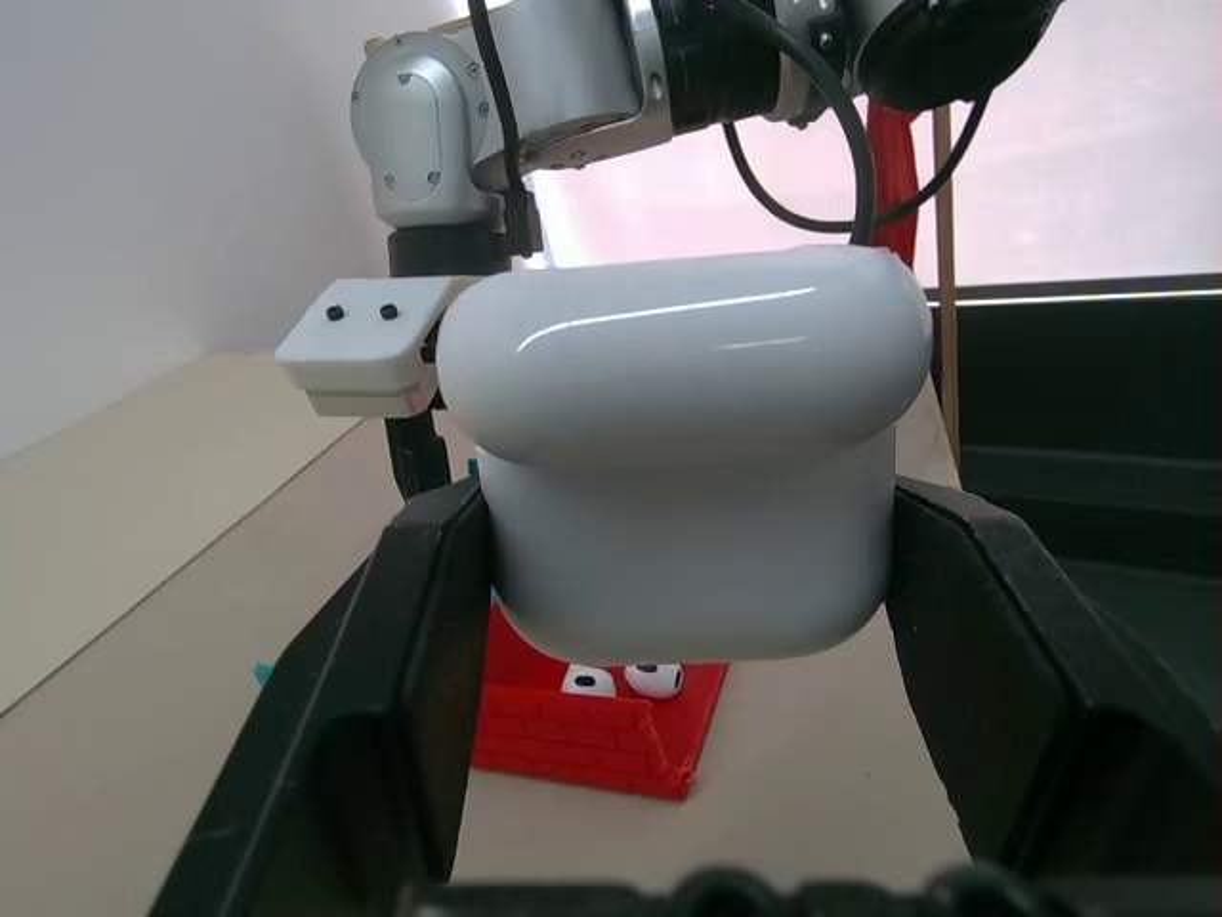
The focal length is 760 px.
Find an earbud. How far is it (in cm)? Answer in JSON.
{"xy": [659, 682], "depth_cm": 23.2}
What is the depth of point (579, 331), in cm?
7.5
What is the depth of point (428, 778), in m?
0.07
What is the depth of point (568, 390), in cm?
7.6
